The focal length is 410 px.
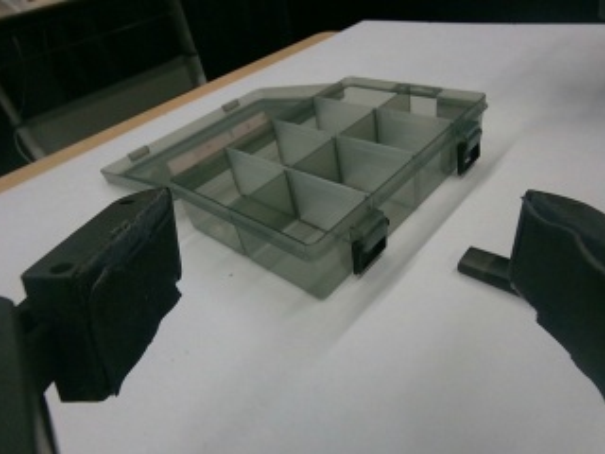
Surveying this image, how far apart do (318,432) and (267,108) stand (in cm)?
35.1

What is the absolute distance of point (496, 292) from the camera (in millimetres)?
204

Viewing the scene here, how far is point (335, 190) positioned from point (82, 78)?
1.822 metres

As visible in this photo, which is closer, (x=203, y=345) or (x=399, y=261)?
(x=203, y=345)

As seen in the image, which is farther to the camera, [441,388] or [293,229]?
[293,229]

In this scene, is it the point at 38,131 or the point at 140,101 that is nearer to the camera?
the point at 38,131

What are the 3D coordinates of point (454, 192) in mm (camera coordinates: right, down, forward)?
(104, -24, 277)

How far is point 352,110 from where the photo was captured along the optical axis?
0.322 meters

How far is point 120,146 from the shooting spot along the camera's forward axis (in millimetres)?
447

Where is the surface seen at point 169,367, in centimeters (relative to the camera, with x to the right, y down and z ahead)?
(-6.6, 7.0, 20.5)

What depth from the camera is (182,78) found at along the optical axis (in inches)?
76.46

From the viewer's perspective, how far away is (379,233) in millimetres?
220

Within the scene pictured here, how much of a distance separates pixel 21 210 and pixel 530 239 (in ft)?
1.344

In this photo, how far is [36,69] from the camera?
157.1 cm

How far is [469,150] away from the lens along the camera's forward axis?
0.276 m

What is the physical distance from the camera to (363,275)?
9.07 inches

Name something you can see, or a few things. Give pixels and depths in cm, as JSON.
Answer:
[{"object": "black latch", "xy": [369, 248], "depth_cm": 21.7}]

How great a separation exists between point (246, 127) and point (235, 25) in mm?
1864
